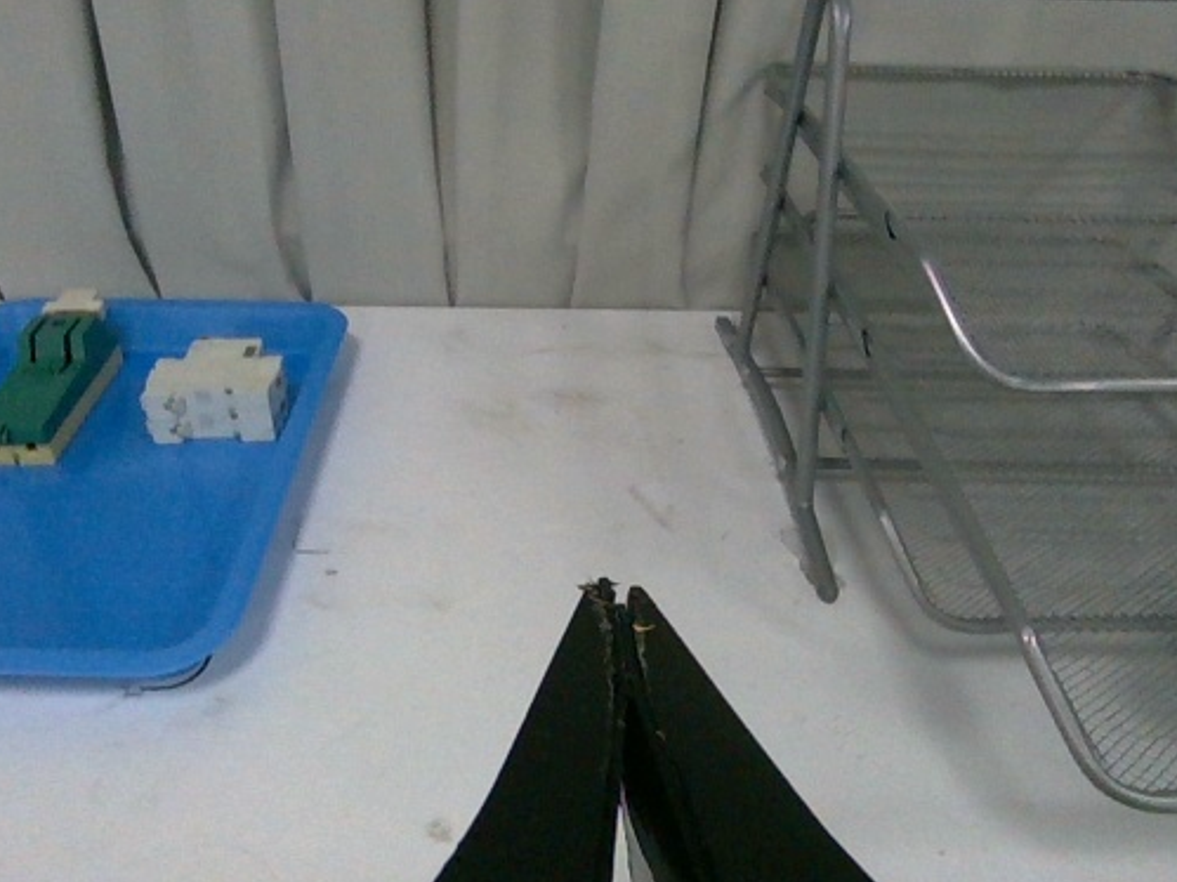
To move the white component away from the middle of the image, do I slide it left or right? Left
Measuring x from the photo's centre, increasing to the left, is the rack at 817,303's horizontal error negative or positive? Negative
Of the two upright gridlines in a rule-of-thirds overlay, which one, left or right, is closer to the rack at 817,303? Right
